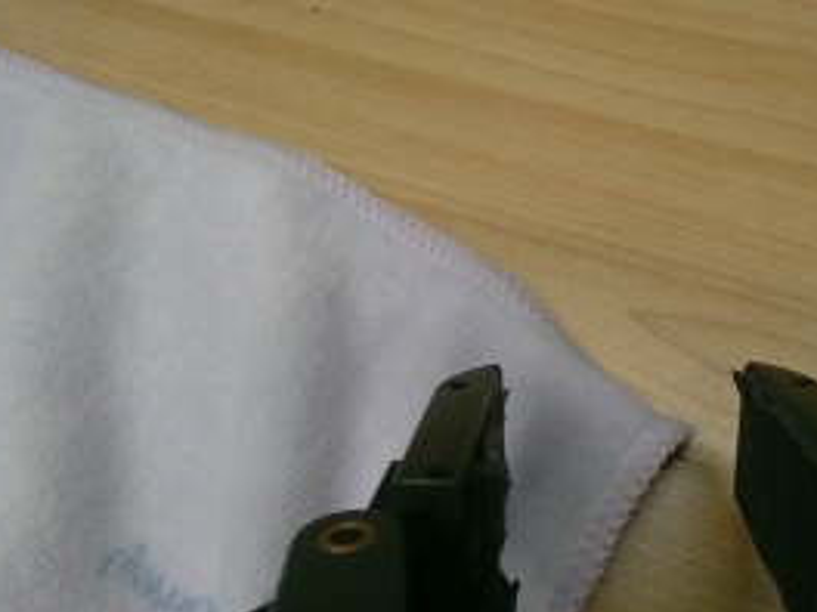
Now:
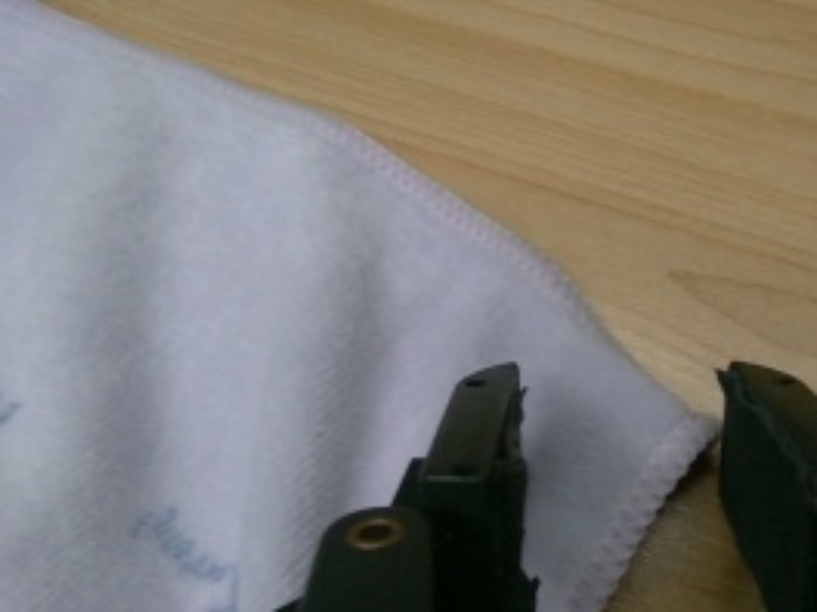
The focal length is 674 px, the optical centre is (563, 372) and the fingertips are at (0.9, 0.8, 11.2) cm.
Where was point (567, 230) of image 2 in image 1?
[529, 266]
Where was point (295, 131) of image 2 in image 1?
[256, 165]
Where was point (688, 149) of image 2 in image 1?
[645, 188]
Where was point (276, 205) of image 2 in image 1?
[240, 239]
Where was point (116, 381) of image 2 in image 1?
[77, 422]
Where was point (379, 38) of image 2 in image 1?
[338, 83]
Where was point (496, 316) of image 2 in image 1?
[465, 334]
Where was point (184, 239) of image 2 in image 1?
[146, 275]
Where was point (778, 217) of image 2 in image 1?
[734, 253]
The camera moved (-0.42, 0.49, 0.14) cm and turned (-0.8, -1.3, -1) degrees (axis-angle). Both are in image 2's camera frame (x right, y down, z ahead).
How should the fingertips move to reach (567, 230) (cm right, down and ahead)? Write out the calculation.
Match in image 1: (529, 266)
Lens distortion: small
Without the rotation = (529, 266) rotated by (0.8, 1.3, 1) degrees = (546, 256)
Parallax in y = 256 − 230 = 26 px
Pixels from centre = 256 − 372 = -116 px
Depth = (focal length × move down − pixels from centre × move ahead) / parallax = (674 × 0.49 − (-116) × 0.14) / 26 = (330.26 − (-16.24)) / 26 = 346.5 / 26 = 13.3 cm
Right of the camera = (x − centre x) × depth / focal length = (567 − 563) × 13.3 / 674 = 0.1 cm
Down from the camera = (y − centre y) × depth / focal length = (230 − 372) × 13.3 / 674 = -2.8 cm
Offset = (right, down, depth) − fingertips = (0.1, -2.8, 13.3) − (0.9, 0.8, 11.2) = (-0.8, -3.6, 2.1) cm
Between the fingers? no
